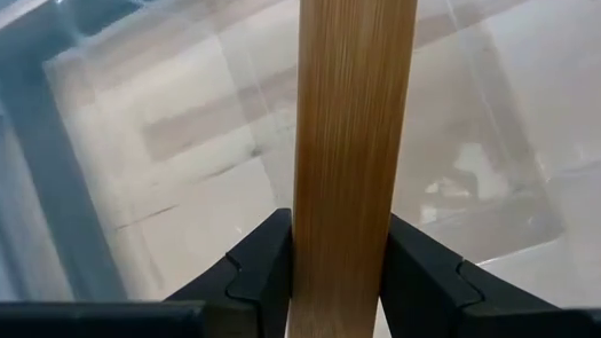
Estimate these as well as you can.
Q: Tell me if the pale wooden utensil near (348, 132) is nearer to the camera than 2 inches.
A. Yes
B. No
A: B
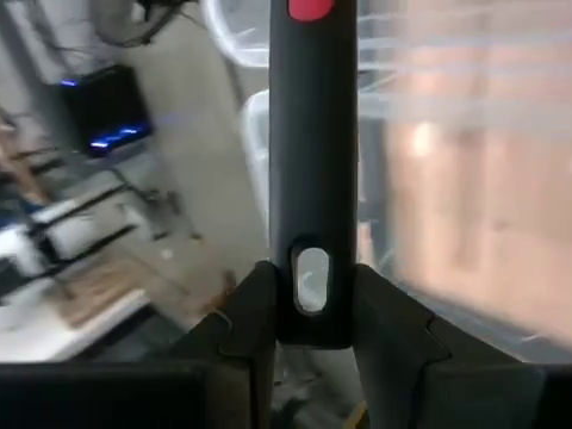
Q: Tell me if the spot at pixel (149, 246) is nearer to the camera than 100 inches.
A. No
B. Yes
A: A
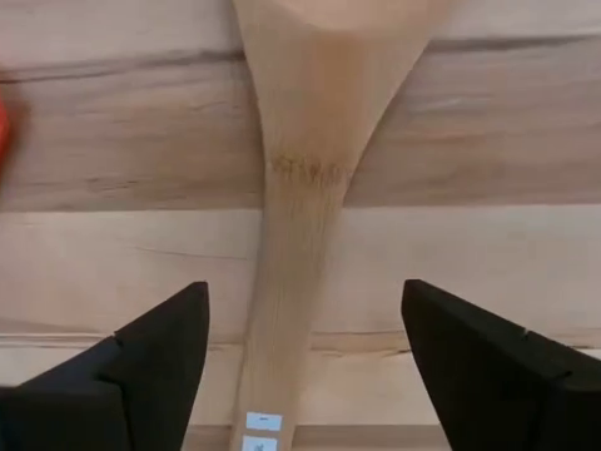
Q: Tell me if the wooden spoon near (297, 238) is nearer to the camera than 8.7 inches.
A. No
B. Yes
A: B
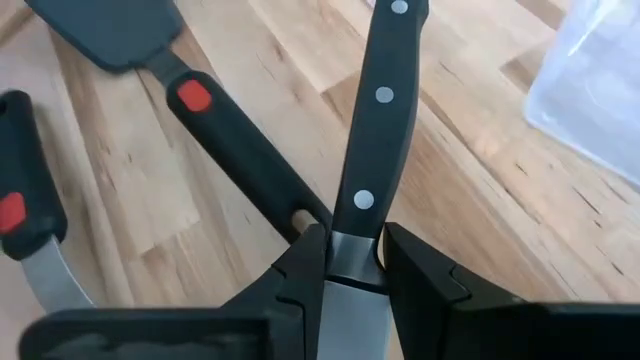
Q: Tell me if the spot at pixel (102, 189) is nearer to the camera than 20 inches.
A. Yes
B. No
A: A
